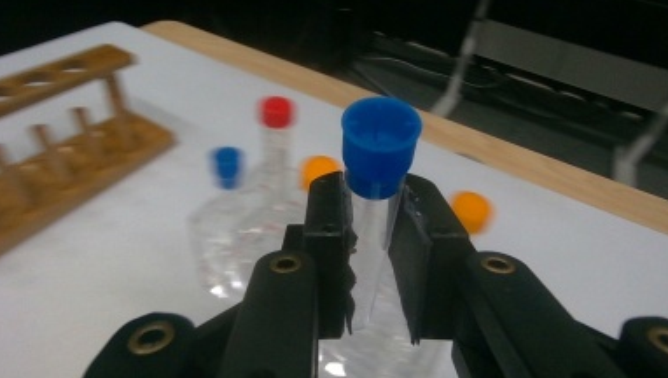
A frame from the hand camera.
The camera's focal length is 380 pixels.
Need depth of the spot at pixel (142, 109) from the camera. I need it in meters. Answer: 0.415 m
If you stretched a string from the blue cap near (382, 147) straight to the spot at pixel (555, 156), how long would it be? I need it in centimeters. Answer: 174.0 cm
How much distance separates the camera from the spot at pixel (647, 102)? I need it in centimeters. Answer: 141.6 cm
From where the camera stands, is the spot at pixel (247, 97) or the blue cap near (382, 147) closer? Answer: the blue cap near (382, 147)
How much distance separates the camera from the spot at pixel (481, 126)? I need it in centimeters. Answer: 165.5 cm
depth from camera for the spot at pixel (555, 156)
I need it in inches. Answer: 61.0 in
